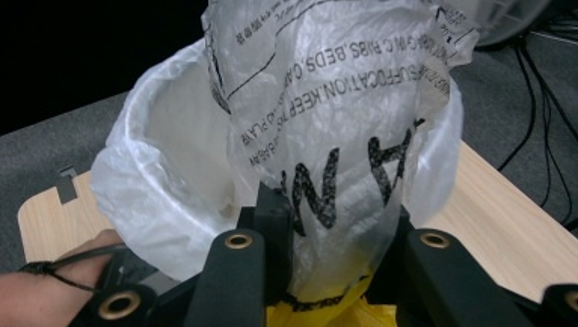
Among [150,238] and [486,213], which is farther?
[486,213]

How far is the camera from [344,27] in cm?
6.8

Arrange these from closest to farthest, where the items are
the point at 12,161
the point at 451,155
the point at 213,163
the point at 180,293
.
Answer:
the point at 180,293 < the point at 451,155 < the point at 213,163 < the point at 12,161

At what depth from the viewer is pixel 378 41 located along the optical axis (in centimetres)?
6.8

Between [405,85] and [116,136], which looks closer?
[405,85]

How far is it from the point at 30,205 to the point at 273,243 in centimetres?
50.8

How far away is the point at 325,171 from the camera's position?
0.070 m

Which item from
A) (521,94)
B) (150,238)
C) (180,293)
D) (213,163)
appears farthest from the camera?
(521,94)

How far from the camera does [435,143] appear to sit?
19.6 cm

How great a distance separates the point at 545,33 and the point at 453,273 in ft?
6.953

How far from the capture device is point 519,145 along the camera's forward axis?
49.95 inches

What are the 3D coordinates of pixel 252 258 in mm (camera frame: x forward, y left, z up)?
(66, 7, -19)

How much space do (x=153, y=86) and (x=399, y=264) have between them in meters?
0.207

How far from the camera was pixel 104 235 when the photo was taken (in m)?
0.271

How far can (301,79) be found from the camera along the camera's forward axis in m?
0.070

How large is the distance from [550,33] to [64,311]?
2.164m

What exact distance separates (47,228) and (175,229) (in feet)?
1.187

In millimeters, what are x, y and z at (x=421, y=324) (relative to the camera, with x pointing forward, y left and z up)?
(67, -27, -33)

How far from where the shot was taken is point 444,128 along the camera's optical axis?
0.662 feet

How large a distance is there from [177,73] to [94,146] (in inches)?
47.80

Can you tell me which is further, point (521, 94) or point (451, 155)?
point (521, 94)

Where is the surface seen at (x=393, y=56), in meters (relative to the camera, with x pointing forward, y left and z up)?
(0.068, -0.022, 0.022)

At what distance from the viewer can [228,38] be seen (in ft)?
0.296
